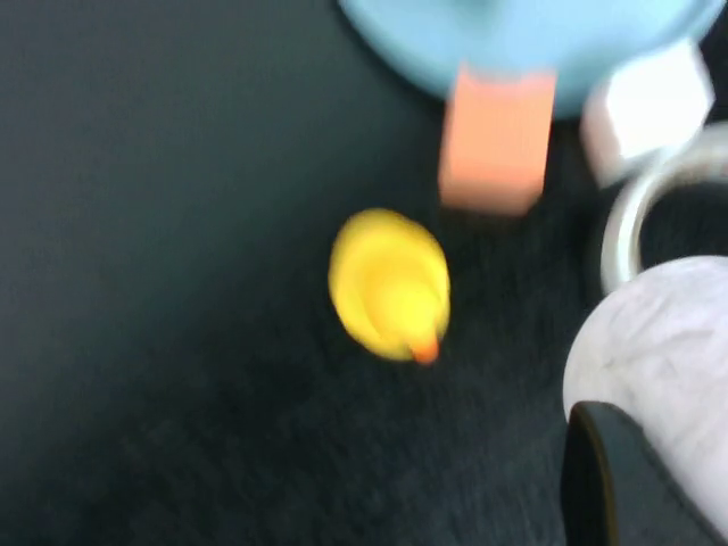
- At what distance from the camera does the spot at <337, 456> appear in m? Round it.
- 0.30 m or so.
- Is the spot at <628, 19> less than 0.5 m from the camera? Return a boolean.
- True
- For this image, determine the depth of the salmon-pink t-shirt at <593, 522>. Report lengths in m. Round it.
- I don't see a salmon-pink t-shirt.
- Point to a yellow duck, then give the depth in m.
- <389, 286>, 0.27 m
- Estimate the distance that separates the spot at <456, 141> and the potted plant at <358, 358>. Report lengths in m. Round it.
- I can't see the potted plant here.
